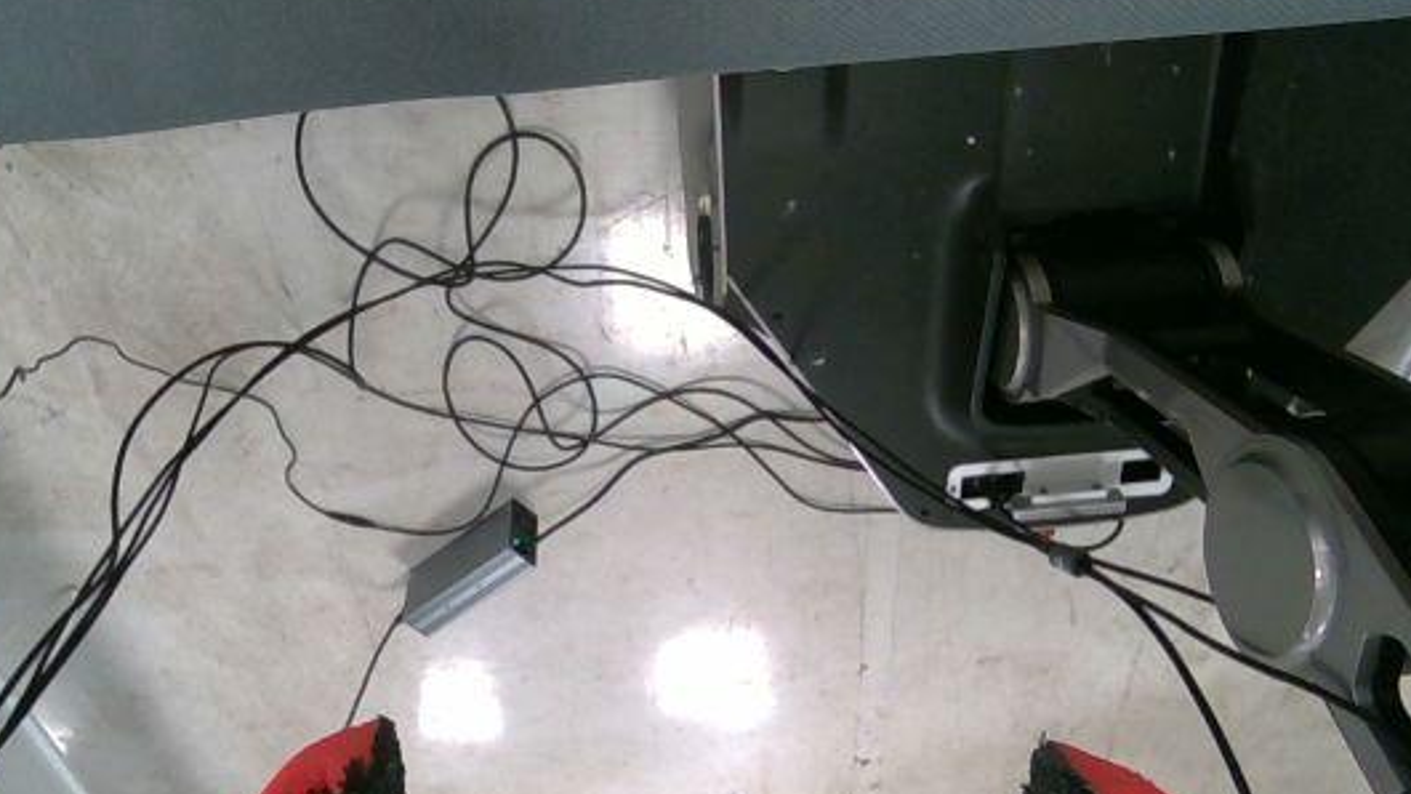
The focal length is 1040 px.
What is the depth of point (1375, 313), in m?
0.880
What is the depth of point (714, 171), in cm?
83.1
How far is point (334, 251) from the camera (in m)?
1.136
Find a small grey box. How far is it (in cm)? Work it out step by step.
Position in the image: (469, 576)
Opposite edges: (400, 617), (535, 522)
Apparent size = sqrt((535 - 400)^2 + (617 - 522)^2) = 165 px
Real size ≈ 22.0 cm
Depth = focal length * real size / apparent size = 1040 * 22.0 / 165 = 138.7 cm
